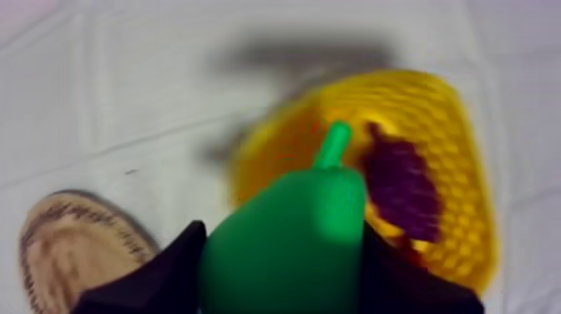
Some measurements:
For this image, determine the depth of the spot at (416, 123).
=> 25.6 centimeters.
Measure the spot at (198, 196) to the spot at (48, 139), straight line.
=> 22.6 centimeters.
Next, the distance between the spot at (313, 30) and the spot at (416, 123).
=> 13.9 centimeters.
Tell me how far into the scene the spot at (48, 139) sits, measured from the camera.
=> 33.5 centimeters.
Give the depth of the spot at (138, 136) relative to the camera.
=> 32.7 centimeters.
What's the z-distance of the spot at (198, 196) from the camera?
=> 32.8 centimeters.
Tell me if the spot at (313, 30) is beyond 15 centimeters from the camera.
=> Yep.
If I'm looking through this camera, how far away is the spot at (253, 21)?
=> 31.1 centimeters.
